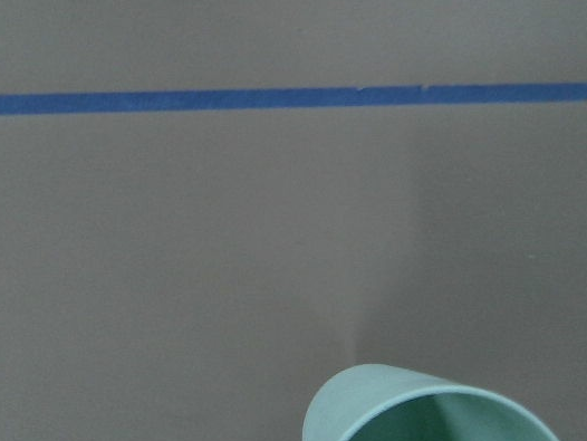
The estimated depth of pixel (154, 390) from the camera is 242 millimeters.
The estimated depth of pixel (90, 80) from the camera is 247 millimeters.
The estimated depth of pixel (488, 87) from the camera is 266 millimeters.
The estimated depth of pixel (586, 341) from the camera is 263 millimeters.
The estimated depth of pixel (486, 379) from the camera is 257 millimeters.
The estimated depth of pixel (386, 111) from the camera is 260 millimeters.
